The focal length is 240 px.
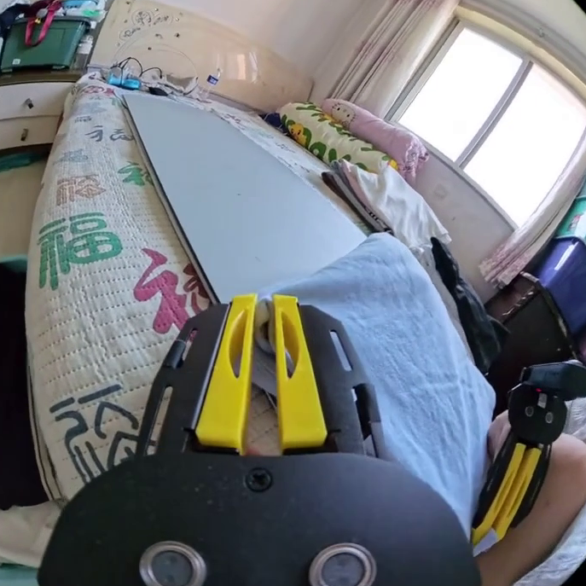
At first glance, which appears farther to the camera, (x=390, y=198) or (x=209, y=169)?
(x=390, y=198)

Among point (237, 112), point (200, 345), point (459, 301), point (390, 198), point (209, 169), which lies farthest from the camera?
point (237, 112)

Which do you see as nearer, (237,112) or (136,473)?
(136,473)

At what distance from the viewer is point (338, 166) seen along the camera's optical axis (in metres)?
0.79

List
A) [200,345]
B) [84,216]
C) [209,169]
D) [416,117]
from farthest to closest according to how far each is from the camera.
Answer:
[416,117] → [209,169] → [84,216] → [200,345]

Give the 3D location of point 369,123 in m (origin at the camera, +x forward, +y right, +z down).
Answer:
(1.310, 0.534, -1.105)

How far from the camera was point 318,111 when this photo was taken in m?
1.43

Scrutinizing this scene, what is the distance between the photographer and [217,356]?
84mm

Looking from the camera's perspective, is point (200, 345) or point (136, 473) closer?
point (136, 473)

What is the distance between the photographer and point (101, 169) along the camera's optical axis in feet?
0.85

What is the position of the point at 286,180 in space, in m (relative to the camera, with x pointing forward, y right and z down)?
(0.576, -0.013, -0.289)

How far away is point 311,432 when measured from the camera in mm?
62

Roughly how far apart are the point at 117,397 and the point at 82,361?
0.119ft

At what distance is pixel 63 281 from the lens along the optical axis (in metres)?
0.14

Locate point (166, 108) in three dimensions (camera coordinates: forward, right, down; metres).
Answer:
(0.636, -0.440, -0.678)

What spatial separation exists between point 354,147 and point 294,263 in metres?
1.32

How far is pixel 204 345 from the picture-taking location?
0.09 metres

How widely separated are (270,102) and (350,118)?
2.928 ft

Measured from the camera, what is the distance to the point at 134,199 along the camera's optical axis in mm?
251

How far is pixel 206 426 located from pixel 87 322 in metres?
0.14

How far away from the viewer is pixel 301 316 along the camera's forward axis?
10.5 cm

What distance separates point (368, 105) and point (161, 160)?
6.633ft

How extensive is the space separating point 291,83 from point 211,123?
171.7 cm
